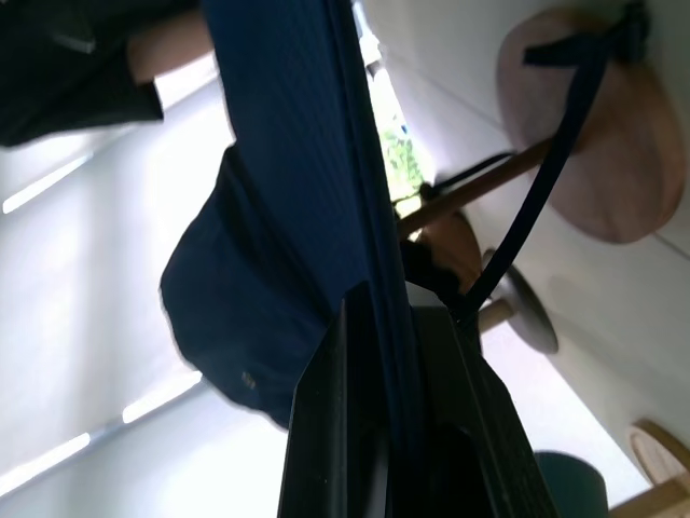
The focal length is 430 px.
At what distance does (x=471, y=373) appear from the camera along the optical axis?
0.219 feet

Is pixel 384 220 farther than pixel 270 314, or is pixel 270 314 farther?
pixel 270 314

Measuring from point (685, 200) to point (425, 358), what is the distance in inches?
6.66

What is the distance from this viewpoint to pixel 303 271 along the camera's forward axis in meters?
0.165

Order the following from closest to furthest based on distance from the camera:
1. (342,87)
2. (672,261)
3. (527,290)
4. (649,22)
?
(342,87) → (649,22) → (672,261) → (527,290)

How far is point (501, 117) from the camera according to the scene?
27.0cm

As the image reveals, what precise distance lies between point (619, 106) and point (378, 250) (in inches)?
6.03

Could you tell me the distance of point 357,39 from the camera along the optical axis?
6.2cm

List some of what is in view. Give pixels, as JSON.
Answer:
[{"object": "hat stand", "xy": [587, 140]}, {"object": "chin cord", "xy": [538, 185]}]

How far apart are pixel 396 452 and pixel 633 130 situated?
0.166 metres

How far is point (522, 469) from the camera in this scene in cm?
5.8

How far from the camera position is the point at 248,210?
17.3 centimetres

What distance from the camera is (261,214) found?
0.554 ft

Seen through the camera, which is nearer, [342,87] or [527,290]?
[342,87]

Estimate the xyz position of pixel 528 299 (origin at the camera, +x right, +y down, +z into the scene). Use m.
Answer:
(0.199, 0.042, 0.459)

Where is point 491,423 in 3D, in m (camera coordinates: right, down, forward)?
(0.021, 0.024, 0.061)

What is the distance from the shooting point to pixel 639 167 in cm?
17.2

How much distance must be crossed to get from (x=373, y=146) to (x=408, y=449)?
0.145ft
